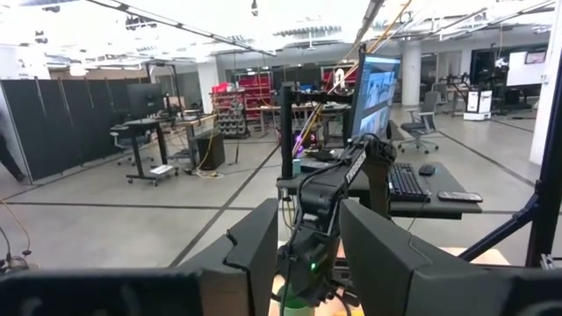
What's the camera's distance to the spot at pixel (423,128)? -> 459 cm
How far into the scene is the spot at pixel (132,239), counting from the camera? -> 268 cm
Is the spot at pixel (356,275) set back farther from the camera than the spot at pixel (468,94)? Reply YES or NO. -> NO
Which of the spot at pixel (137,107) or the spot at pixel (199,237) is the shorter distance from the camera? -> the spot at pixel (199,237)
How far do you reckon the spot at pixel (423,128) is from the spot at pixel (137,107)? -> 468 cm
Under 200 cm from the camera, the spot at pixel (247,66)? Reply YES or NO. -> NO
